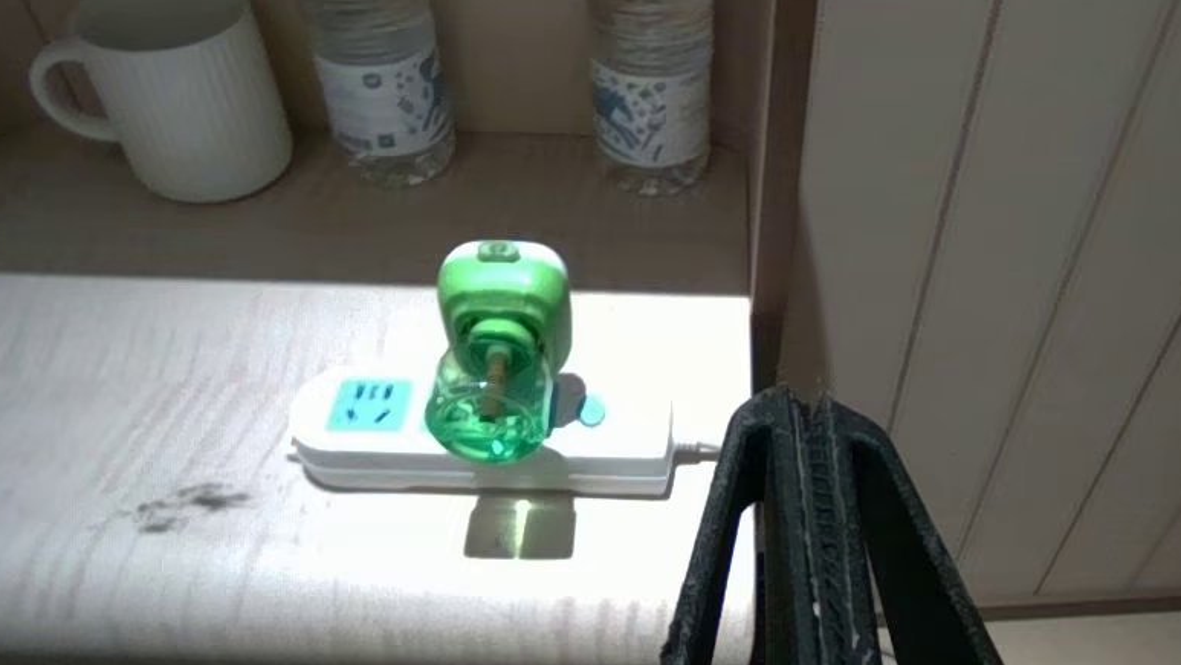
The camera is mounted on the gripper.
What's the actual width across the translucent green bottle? about 4.4 cm
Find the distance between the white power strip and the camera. about 41.8 cm
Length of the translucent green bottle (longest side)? about 8.4 cm
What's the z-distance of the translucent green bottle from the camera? about 37.1 cm
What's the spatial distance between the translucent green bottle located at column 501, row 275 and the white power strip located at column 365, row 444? about 10.3 cm
